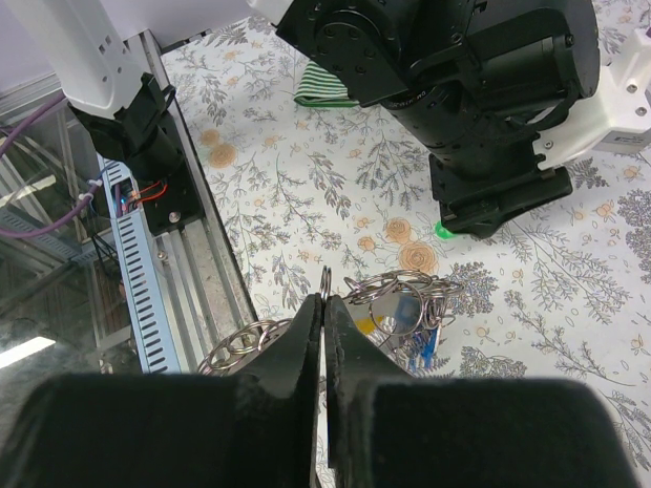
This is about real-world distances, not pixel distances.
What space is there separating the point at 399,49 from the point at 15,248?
22.01 inches

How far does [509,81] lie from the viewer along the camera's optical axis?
22.4 centimetres

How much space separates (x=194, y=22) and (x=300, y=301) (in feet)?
1.844

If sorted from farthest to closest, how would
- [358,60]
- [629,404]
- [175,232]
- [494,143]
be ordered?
[175,232] > [629,404] > [494,143] > [358,60]

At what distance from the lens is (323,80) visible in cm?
55.5

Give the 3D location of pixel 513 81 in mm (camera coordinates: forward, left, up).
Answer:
(223, -103, 89)

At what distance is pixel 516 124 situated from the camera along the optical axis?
276 mm

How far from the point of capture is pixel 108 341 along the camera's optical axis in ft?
1.498

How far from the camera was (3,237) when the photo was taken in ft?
1.798

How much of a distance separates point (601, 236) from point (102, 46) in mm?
507

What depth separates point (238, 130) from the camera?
0.561 metres

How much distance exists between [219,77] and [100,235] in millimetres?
286

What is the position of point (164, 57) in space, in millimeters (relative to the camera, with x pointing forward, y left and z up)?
(657, 258, 299)

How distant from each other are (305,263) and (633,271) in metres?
0.330

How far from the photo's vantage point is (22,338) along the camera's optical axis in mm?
476

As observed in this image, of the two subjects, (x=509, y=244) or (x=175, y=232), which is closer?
(x=509, y=244)

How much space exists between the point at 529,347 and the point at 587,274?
9.8 centimetres

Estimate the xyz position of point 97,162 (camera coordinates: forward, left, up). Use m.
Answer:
(0.584, 0.326, 0.117)

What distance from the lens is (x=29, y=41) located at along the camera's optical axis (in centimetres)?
63.8

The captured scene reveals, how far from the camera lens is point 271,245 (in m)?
0.475

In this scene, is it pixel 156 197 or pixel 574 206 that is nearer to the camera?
pixel 574 206

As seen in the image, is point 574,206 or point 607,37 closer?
point 574,206

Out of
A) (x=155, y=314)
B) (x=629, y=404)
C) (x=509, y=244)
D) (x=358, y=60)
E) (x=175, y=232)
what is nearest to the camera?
(x=358, y=60)
